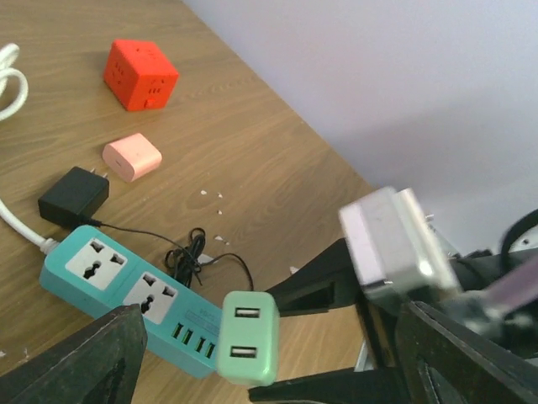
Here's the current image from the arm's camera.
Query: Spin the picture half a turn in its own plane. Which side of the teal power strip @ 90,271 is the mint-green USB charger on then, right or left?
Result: Left
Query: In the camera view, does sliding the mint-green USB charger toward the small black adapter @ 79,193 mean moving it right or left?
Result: Left
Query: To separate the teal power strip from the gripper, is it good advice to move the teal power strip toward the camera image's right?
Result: No
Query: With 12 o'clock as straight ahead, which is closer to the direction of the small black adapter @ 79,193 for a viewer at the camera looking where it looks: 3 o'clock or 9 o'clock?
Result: 9 o'clock
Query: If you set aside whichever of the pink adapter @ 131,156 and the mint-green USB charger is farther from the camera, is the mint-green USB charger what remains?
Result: Yes
